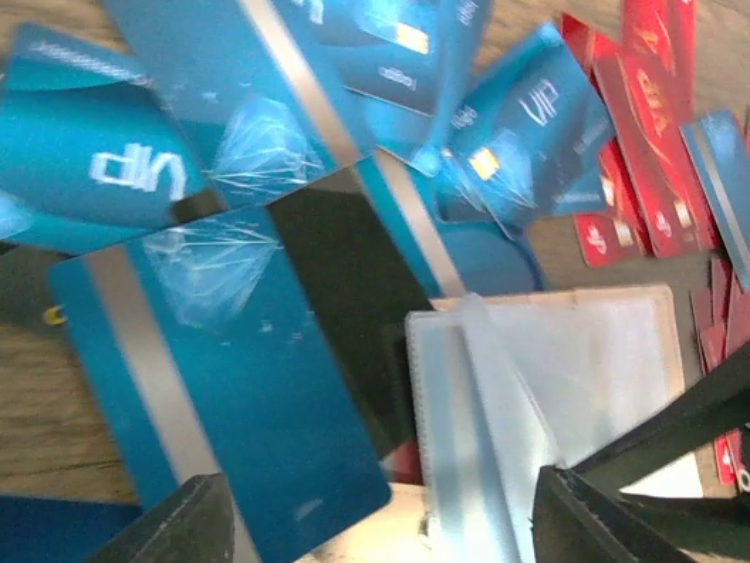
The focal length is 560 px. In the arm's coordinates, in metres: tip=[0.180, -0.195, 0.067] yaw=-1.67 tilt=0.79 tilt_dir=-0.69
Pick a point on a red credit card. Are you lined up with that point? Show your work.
Red credit card: pixel (632, 80)
Where the gripper would land if it went straight down: (292, 479)
Gap right in the image ≈ 0.159 m
Gap up in the image ≈ 0.160 m
Image right, in the arm's axes = (cos(yaw), sin(yaw)) = (cos(-1.67), sin(-1.67)) = (-0.099, -0.995)
Image up, in the arm's axes = (-sin(yaw), cos(yaw)) = (0.995, -0.099)
Move = gap right × image right + gap up × image up = 0.159 × (-0.099, -0.995) + 0.160 × (0.995, -0.099) = (0.143, -0.174) m
Goal = tip + move = (0.180, -0.195) + (0.143, -0.174) = (0.323, -0.369) m
Length of the move = √(0.143² + (-0.174)²) = 0.225 m
Lined up (within 0.02 m)? 0.225 ≥ 0.02, so no
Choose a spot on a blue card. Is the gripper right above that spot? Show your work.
Blue card: pixel (713, 140)
Where the gripper would land if it went straight down: (292, 479)
Gap right in the image ≈ 0.220 m
Gap up in the image ≈ 0.146 m
Image right, in the arm's axes = (cos(yaw), sin(yaw)) = (cos(-1.67), sin(-1.67)) = (-0.099, -0.995)
Image up, in the arm's axes = (-sin(yaw), cos(yaw)) = (0.995, -0.099)
Move = gap right × image right + gap up × image up = 0.220 × (-0.099, -0.995) + 0.146 × (0.995, -0.099) = (0.123, -0.233) m
Goal = tip + move = (0.180, -0.195) + (0.123, -0.233) = (0.303, -0.428) m
Length of the move = √(0.123² + (-0.233)²) = 0.263 m
Lined up (within 0.02 m)? 0.263 ≥ 0.02, so no
